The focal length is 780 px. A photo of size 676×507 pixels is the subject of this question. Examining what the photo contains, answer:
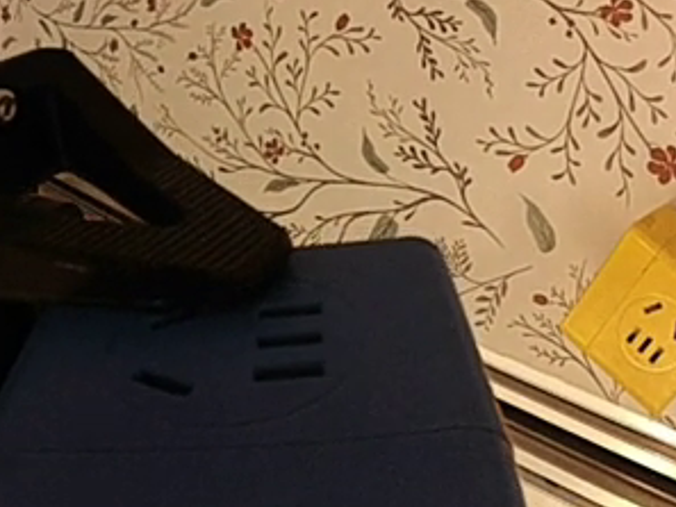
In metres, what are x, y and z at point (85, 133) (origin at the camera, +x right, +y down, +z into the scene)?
(-0.044, -0.021, 0.130)

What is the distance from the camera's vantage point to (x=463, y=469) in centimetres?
7.1

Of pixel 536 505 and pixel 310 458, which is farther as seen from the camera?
pixel 536 505

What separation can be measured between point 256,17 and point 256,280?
1.340 ft

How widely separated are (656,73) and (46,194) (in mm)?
286

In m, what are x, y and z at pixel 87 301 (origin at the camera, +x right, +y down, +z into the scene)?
(-0.033, 0.007, 0.100)

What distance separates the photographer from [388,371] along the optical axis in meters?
0.09

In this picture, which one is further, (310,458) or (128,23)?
(128,23)

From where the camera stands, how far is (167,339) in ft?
0.30

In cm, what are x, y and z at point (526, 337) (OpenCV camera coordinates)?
(9.9, 4.5, 39.9)

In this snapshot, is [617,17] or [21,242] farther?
[617,17]

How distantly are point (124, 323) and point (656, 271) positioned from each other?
0.25 metres

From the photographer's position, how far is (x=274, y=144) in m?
0.48

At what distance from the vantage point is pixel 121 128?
0.13 m

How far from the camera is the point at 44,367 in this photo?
88mm

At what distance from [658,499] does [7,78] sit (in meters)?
0.37

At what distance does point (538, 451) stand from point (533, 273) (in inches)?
3.86

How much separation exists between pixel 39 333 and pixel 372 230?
14.18 inches

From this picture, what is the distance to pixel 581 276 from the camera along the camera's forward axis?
374mm

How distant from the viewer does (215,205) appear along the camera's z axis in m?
0.11

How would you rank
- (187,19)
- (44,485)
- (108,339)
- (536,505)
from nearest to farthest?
(44,485)
(108,339)
(536,505)
(187,19)

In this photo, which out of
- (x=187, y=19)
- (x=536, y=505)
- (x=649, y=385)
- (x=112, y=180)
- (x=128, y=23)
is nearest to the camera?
(x=112, y=180)

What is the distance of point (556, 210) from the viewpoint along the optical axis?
376 mm
